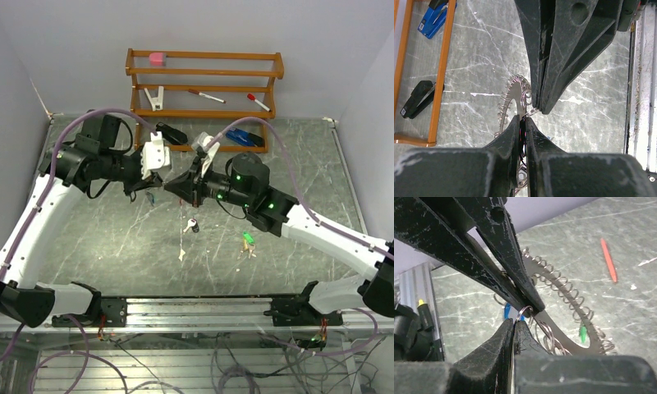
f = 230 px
What's the z-distance of the red pen at column 608, row 260 from the camera? -> 21.7 inches
What's the z-distance of the spot at column 465, row 278 from the camera? -> 24.4 inches
What's the z-distance of the spot at column 459, row 215 from the camera? -> 4.5 inches
